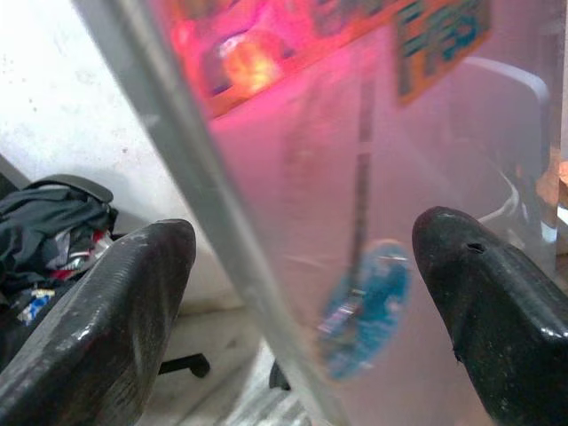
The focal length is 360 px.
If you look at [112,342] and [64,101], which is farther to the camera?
[64,101]

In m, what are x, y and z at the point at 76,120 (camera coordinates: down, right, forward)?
(-0.202, -0.464, 0.797)

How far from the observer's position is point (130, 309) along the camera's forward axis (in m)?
0.063

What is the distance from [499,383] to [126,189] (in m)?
0.930

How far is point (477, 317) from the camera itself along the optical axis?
7.1 cm

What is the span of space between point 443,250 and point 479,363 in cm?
2.4

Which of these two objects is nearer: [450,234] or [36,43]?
[450,234]

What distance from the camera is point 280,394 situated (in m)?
0.892

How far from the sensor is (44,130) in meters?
0.805

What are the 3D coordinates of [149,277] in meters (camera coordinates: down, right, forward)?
(0.013, -0.027, 0.071)

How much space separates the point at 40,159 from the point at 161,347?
94.9 cm

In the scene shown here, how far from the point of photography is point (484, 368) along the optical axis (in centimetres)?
7.1

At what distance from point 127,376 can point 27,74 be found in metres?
0.902

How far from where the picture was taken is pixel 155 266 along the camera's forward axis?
7.4 centimetres

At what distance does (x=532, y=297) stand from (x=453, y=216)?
0.032 metres

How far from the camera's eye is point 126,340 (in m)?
0.061

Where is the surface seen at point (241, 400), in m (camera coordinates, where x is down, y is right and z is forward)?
(0.475, -0.114, 0.907)

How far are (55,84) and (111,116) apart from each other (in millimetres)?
120

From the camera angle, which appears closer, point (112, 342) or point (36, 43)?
point (112, 342)

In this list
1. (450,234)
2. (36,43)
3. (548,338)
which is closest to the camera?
(548,338)

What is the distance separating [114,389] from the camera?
6.0 centimetres

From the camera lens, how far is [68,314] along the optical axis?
0.191ft

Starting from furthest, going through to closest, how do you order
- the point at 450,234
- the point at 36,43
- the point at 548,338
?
the point at 36,43 → the point at 450,234 → the point at 548,338
